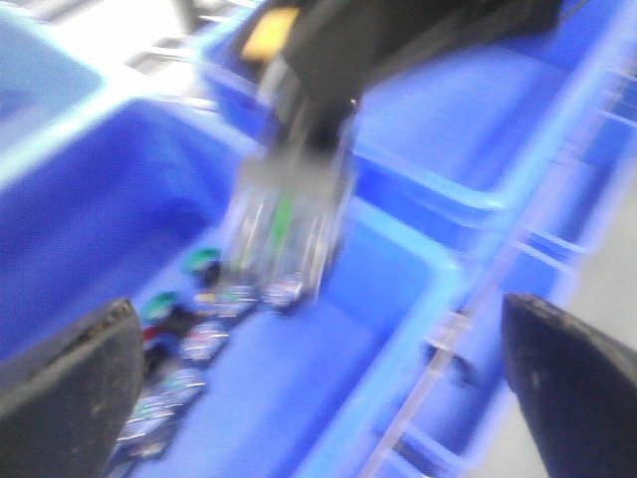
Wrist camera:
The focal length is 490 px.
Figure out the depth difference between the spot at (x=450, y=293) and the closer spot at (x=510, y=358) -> 20.7 centimetres
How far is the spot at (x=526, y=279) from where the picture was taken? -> 99.7 centimetres
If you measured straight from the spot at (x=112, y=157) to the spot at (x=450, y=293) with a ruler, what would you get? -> 31.2 centimetres
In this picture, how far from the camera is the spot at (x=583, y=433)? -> 7.7 centimetres
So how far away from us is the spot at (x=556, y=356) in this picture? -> 8.1 centimetres
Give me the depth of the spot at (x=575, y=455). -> 7.9 centimetres
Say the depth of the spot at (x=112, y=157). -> 43.6 centimetres
